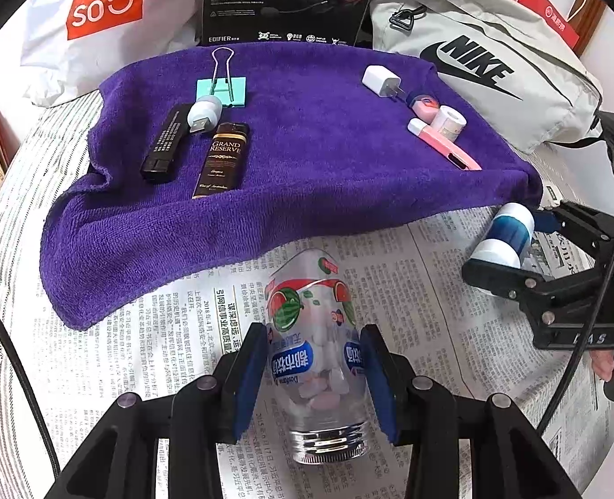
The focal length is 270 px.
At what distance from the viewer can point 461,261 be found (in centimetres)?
16.5

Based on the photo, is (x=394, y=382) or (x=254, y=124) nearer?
(x=394, y=382)

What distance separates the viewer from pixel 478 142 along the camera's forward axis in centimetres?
22.1

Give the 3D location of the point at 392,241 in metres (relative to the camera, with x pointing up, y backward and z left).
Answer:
(0.005, -0.162, -0.052)

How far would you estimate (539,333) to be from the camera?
0.299ft

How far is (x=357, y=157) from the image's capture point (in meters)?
0.19

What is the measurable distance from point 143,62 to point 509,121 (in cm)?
43.4

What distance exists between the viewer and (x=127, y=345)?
107 millimetres

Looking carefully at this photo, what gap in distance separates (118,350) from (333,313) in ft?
0.35

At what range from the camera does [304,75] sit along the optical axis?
0.24 metres

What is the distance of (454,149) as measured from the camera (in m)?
0.20

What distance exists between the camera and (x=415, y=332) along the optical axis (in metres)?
0.14

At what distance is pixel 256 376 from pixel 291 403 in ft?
0.05

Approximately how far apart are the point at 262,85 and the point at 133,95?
11.8 centimetres

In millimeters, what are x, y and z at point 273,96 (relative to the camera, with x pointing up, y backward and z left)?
(136, -214, 30)

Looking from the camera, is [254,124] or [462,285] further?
[254,124]

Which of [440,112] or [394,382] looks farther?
[440,112]
